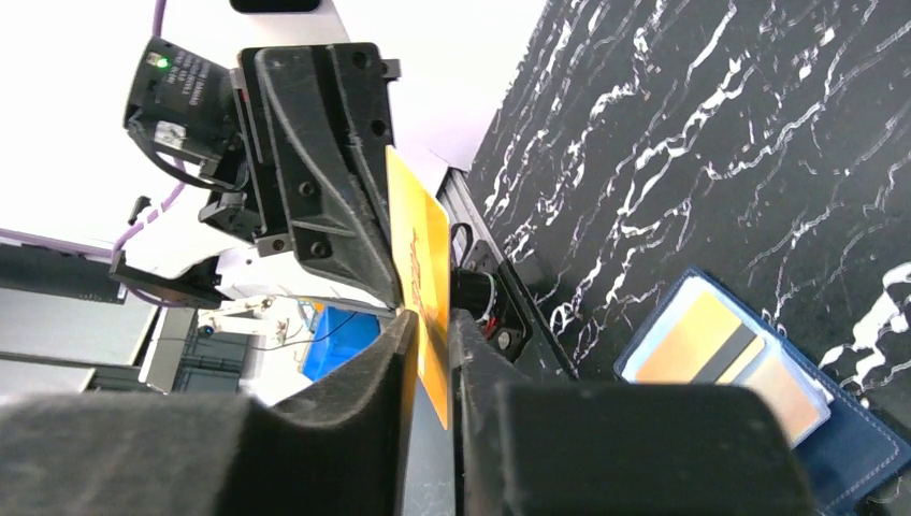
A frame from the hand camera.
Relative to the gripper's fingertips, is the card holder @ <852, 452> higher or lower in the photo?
Lower.

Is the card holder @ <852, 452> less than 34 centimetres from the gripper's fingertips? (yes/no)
Yes.

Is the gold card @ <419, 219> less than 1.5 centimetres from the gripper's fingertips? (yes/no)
No.

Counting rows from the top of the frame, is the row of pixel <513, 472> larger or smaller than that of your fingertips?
Larger.

